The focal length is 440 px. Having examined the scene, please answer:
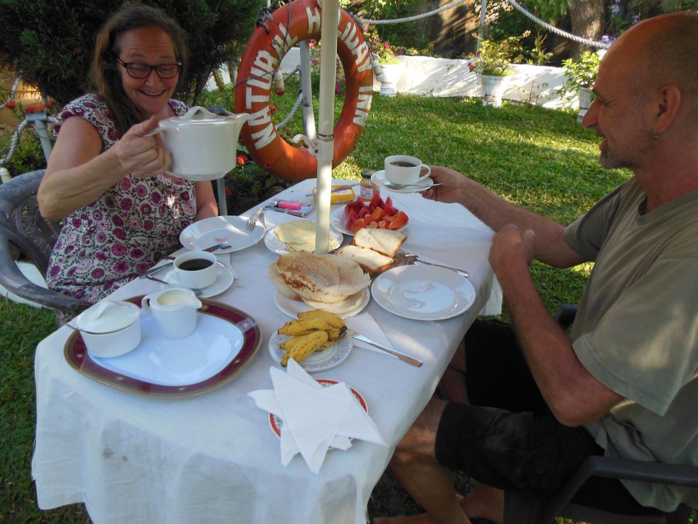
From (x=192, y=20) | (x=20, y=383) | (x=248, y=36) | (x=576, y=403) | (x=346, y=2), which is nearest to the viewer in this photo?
(x=576, y=403)

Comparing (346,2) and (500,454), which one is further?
(346,2)

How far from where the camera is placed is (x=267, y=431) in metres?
0.88

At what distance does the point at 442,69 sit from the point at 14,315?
7594 mm

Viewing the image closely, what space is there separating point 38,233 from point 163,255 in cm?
55

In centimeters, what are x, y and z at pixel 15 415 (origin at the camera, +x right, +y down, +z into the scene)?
(-162, 74, 213)

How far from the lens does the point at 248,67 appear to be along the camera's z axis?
230cm

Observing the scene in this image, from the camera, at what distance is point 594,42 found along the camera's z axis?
17.9ft

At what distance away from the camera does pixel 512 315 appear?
1.33 m

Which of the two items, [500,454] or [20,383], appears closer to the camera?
[500,454]

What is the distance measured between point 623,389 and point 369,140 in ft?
16.7

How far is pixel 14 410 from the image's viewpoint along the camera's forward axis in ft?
7.09

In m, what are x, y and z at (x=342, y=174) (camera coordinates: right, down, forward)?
(-0.07, -0.94, 4.72)

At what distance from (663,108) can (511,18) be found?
29.3 feet

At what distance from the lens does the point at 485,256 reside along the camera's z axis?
5.31 ft

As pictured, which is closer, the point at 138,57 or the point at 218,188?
the point at 138,57

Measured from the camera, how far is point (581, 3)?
760 centimetres

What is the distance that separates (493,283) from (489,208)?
308mm

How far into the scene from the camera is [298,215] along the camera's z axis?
73.2 inches

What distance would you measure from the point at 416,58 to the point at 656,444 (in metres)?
8.14

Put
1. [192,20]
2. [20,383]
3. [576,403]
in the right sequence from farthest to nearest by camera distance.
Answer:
[192,20], [20,383], [576,403]

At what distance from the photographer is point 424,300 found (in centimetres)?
133

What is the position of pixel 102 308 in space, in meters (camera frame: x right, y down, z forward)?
(-0.57, 0.11, 1.02)
